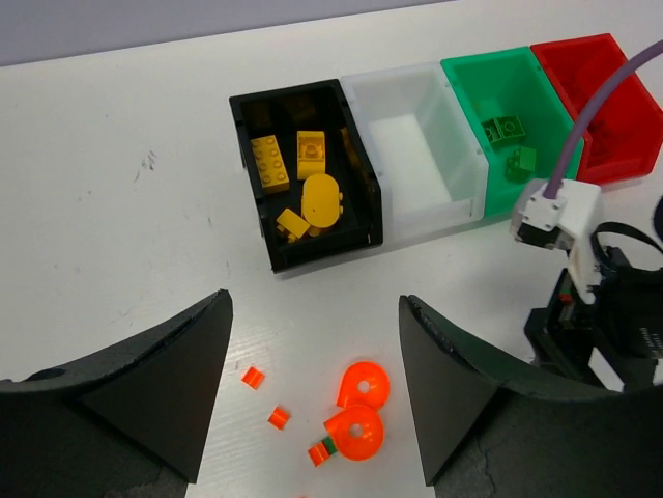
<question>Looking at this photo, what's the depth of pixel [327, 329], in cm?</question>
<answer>42.4 cm</answer>
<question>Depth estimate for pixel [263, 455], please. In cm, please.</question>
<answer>37.9 cm</answer>
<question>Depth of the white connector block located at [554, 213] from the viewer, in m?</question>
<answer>0.241 m</answer>
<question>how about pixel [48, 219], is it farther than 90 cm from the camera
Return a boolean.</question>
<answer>false</answer>
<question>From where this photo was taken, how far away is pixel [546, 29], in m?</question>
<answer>0.608 m</answer>
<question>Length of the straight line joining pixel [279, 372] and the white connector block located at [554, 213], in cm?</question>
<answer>28.6 cm</answer>
